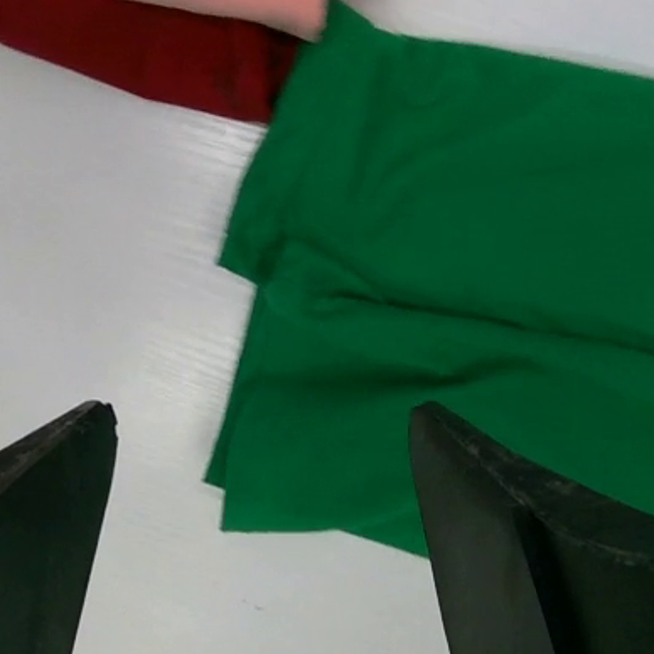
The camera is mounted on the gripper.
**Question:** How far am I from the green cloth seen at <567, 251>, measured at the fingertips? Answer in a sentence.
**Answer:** The gap from the gripper tips to the green cloth seen at <567, 251> is around 0.146 meters.

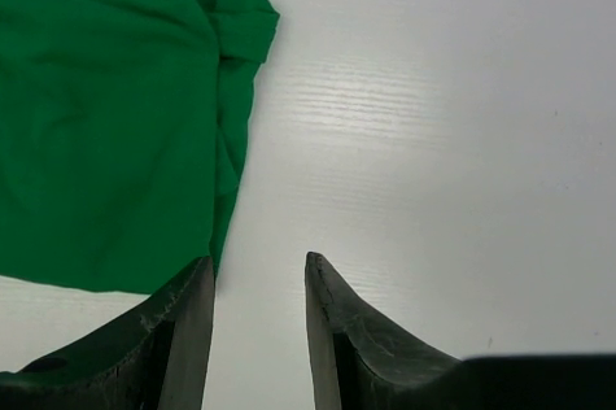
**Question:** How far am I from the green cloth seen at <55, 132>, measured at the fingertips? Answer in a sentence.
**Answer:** The gap from the gripper tips to the green cloth seen at <55, 132> is around 0.216 meters.

